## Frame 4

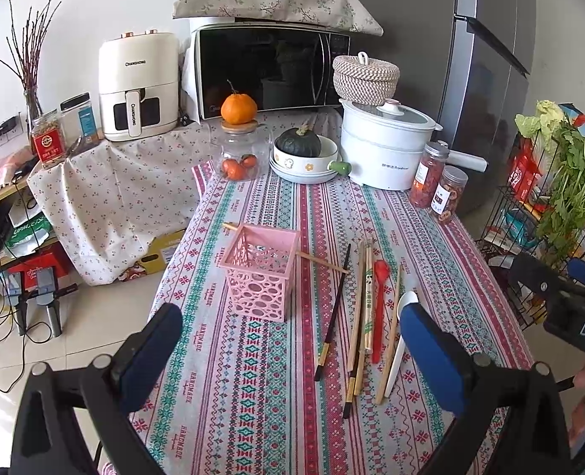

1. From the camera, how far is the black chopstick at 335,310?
34.2 centimetres
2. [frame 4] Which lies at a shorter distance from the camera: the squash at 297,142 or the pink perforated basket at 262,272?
The pink perforated basket
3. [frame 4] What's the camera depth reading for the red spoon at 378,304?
35.5 centimetres
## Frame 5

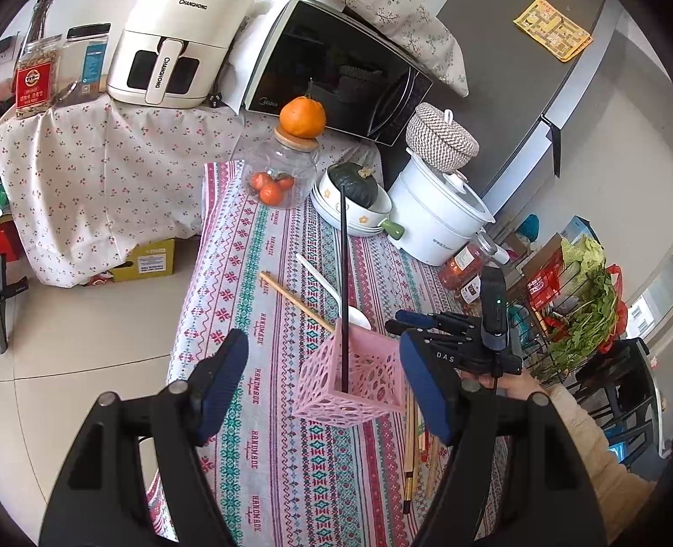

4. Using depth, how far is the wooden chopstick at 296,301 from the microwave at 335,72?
45.4 centimetres
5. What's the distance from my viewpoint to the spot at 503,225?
88.6 centimetres
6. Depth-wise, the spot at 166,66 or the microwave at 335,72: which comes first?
The spot at 166,66
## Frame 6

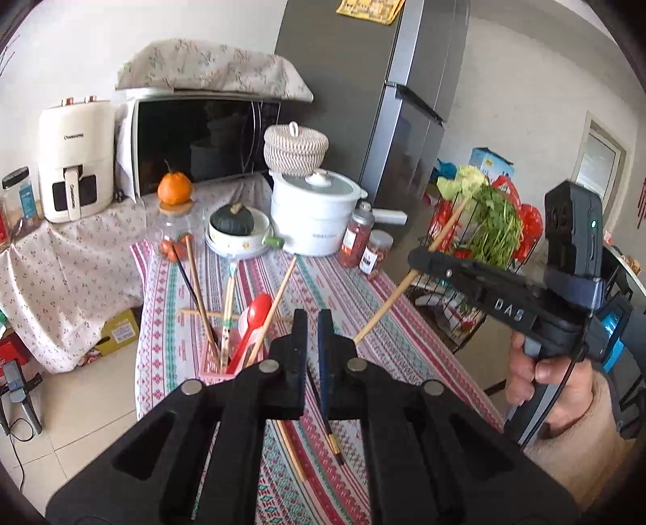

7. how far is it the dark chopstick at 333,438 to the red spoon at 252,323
20.7 centimetres
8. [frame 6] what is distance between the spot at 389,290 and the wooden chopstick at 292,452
44.7 centimetres
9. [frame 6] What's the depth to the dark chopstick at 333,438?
28.0 centimetres
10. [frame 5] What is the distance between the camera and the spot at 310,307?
36.1 centimetres
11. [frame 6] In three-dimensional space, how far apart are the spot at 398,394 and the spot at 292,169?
59.5 centimetres
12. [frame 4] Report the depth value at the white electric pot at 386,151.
50.9 centimetres
